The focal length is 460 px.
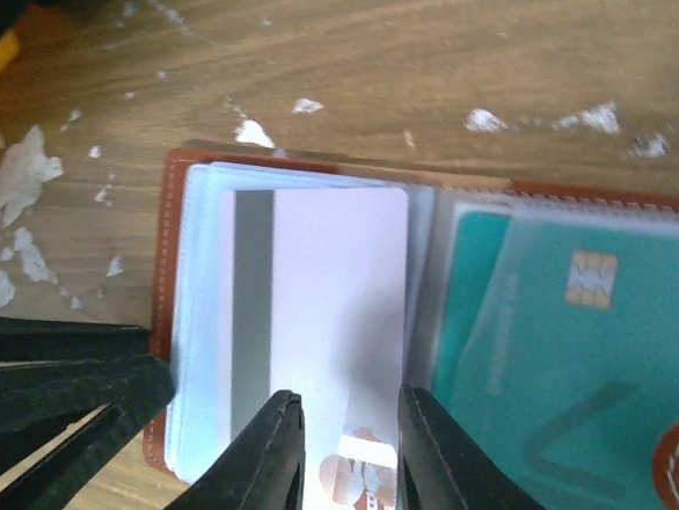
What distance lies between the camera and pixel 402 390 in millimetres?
91

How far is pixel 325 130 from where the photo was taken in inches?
4.99

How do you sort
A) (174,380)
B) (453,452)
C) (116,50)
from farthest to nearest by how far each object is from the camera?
1. (116,50)
2. (174,380)
3. (453,452)

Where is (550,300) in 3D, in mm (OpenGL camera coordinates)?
(44, -10, -93)

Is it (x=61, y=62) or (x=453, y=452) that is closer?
(x=453, y=452)

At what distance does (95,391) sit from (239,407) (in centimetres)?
3.7

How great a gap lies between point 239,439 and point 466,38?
103mm

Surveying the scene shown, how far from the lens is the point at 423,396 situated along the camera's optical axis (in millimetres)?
86

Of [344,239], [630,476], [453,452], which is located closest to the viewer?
[453,452]

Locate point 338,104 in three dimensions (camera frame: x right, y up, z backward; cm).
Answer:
(0.0, 4.1, -12.5)

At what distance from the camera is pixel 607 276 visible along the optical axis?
8.9cm

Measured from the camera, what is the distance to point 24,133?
181 millimetres

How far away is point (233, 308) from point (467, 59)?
3.52 inches

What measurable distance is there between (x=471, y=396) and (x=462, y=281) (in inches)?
1.04

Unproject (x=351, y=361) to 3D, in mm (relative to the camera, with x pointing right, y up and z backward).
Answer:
(3, -26, -112)

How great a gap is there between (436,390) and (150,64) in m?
0.138

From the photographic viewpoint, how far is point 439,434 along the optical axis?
0.232 feet

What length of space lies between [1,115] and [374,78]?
161 millimetres

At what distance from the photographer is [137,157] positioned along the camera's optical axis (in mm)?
156

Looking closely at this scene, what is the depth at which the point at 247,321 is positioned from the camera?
12.5cm

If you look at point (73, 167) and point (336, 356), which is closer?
point (336, 356)

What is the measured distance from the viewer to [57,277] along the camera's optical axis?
17.3 cm

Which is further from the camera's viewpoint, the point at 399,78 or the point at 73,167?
the point at 73,167
